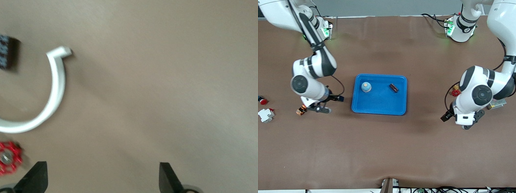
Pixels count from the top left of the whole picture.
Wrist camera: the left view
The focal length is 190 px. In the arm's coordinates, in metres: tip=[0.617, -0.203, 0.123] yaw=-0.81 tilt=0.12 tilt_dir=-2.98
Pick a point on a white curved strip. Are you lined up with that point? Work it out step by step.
White curved strip: at (50, 108)
Spot straight below the gripper: (114, 126)
Offset right in the image ≈ -0.087 m
Offset up in the image ≈ 0.033 m
Image right, in the arm's axes = (cos(yaw), sin(yaw)) = (cos(-0.81), sin(-0.81)) = (0.689, -0.724)
Image up, in the arm's axes = (-sin(yaw), cos(yaw)) = (0.724, 0.689)
Move = offset right * image right + offset up * image up = -0.087 * (0.689, -0.724) + 0.033 * (0.724, 0.689) = (-0.036, 0.086) m
Goal = tip + move = (0.617, -0.203) + (-0.036, 0.086) = (0.581, -0.117) m
Distance to move = sqrt((-0.036)^2 + 0.086^2) = 0.093 m
Lined up (within 0.02 m)? 0.093 >= 0.02, so no
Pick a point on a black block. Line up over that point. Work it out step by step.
Black block: at (2, 51)
Spot straight below the gripper: (114, 126)
Offset right in the image ≈ -0.146 m
Offset up in the image ≈ 0.113 m
Image right, in the arm's axes = (cos(yaw), sin(yaw)) = (cos(-0.81), sin(-0.81)) = (0.689, -0.724)
Image up, in the arm's axes = (-sin(yaw), cos(yaw)) = (0.724, 0.689)
Move = offset right * image right + offset up * image up = -0.146 * (0.689, -0.724) + 0.113 * (0.724, 0.689) = (-0.019, 0.184) m
Goal = tip + move = (0.617, -0.203) + (-0.019, 0.184) = (0.598, -0.019) m
Distance to move = sqrt((-0.019)^2 + 0.184^2) = 0.185 m
Lined up before moving (within 0.02 m)? 0.185 >= 0.02, so no
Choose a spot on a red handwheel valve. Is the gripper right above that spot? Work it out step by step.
Red handwheel valve: at (3, 158)
Spot straight below the gripper: (114, 126)
Offset right in the image ≈ -0.164 m
Offset up in the image ≈ -0.042 m
Image right, in the arm's axes = (cos(yaw), sin(yaw)) = (cos(-0.81), sin(-0.81)) = (0.689, -0.724)
Image up, in the arm's axes = (-sin(yaw), cos(yaw)) = (0.724, 0.689)
Move = offset right * image right + offset up * image up = -0.164 * (0.689, -0.724) + (-0.042) * (0.724, 0.689) = (-0.143, 0.090) m
Goal = tip + move = (0.617, -0.203) + (-0.143, 0.090) = (0.474, -0.113) m
Distance to move = sqrt((-0.143)^2 + 0.090^2) = 0.169 m
Lined up (within 0.02 m)? 0.169 >= 0.02, so no
